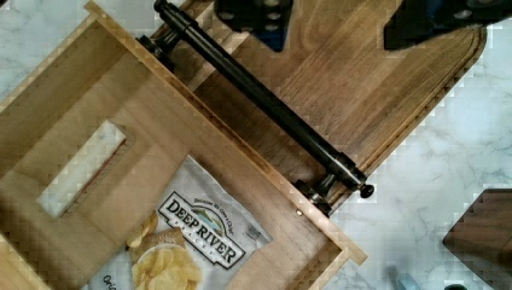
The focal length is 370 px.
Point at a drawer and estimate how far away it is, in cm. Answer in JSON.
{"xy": [151, 139], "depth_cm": 43.7}
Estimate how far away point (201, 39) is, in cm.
39.2
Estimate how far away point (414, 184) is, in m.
0.444
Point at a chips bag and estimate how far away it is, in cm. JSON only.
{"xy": [192, 236], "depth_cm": 38.6}
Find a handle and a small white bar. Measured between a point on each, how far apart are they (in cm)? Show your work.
Handle: pixel (266, 103), depth ≈ 38.0 cm
Small white bar: pixel (81, 168), depth ≈ 40.1 cm
Difference in the image plane ≈ 20.9 cm
Depth difference = 40.1 - 38.0 = 2.1 cm
Distance = sqrt(difference in the image plane^2 + depth difference^2) = sqrt(20.9^2 + 2.1^2) = 21.0 cm
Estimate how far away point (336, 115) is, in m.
0.445
